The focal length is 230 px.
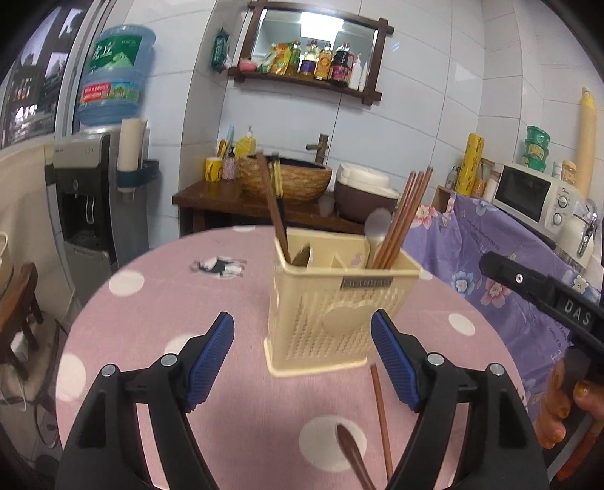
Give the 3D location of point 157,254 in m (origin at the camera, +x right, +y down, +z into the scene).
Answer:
(-0.292, 0.004, 0.399)

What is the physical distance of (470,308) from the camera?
0.436 metres

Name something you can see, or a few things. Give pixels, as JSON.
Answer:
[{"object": "water dispenser", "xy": [87, 196]}]

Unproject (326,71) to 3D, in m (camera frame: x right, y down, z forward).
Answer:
(0.112, -0.855, 0.837)

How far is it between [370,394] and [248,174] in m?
0.769

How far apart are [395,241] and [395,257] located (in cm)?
1.8

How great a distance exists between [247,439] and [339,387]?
0.125 metres

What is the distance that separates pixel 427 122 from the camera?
1011mm

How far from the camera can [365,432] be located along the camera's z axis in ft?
0.617

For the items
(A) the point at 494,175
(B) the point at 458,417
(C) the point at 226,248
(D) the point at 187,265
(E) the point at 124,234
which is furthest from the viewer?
(A) the point at 494,175

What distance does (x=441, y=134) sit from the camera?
103.8cm

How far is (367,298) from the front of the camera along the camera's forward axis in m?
0.203

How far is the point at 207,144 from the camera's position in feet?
3.086

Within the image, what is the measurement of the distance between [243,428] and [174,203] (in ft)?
2.578

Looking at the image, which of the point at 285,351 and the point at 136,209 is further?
the point at 136,209

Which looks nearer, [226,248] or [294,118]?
[226,248]

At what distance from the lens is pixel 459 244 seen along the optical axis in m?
0.873

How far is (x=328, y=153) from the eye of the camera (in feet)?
3.661
